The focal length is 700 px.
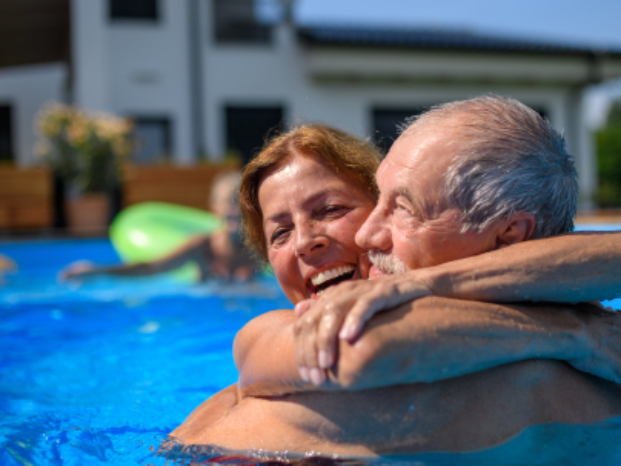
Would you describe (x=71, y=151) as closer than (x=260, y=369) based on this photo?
No

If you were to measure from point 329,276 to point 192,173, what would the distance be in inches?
412

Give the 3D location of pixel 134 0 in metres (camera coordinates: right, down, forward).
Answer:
(-3.73, -4.93, 14.85)

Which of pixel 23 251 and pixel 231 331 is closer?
pixel 231 331

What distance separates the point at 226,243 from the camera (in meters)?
6.35

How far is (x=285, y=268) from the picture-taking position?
1.87 metres

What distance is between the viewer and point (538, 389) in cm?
148

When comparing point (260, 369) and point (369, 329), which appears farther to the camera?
point (260, 369)

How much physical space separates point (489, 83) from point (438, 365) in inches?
619

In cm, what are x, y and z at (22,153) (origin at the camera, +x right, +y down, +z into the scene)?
(-685, -191, 1696)

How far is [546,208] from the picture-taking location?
1.46m

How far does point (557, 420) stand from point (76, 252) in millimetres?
8809

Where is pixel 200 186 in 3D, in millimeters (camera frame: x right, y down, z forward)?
(-1881, -795, 12071)

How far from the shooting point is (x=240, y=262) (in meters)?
6.39

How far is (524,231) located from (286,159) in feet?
2.38

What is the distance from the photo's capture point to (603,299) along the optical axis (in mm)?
1459

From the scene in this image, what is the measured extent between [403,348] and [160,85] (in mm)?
14215

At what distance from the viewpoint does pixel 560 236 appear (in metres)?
1.39

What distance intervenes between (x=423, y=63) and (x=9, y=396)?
13.5m

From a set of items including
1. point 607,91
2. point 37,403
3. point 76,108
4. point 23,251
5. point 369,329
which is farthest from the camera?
point 607,91

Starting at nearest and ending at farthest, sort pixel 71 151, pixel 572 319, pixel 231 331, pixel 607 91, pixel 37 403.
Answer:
pixel 572 319 < pixel 37 403 < pixel 231 331 < pixel 71 151 < pixel 607 91

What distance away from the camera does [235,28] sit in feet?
50.9

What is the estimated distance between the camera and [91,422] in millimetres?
2588
